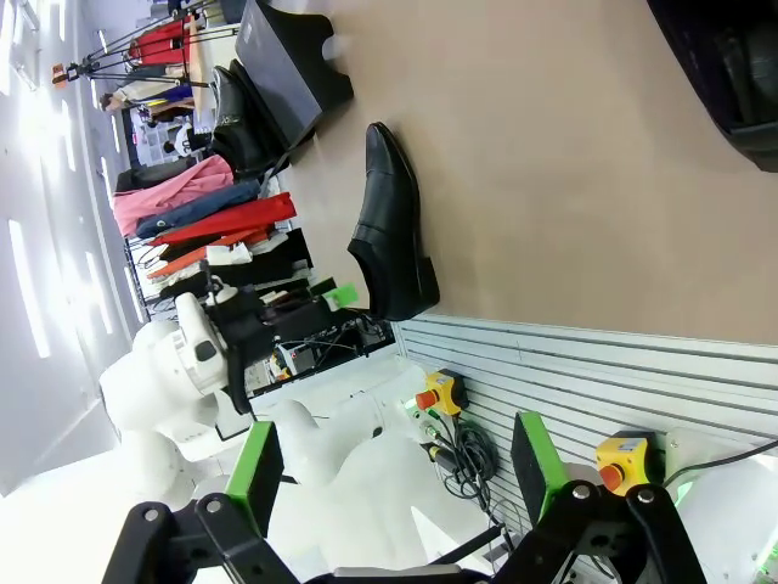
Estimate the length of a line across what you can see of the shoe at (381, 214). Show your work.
True span ≈ 26.1 cm
Edge pixels: (366, 136), (403, 319)
Span in the image = √((403 - 366)² + (319 - 136)²) = 187 px
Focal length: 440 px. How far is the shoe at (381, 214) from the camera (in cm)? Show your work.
Depth = focal length · true span / span in the image = 440 · 26.1 / 187 = 61.4 cm
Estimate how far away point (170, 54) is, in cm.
315.0
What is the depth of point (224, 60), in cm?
295.9
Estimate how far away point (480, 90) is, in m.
0.408
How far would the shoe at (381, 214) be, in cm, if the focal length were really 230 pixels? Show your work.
Depth = focal length · true span / span in the image = 230 · 26.1 / 187 = 32.1 cm
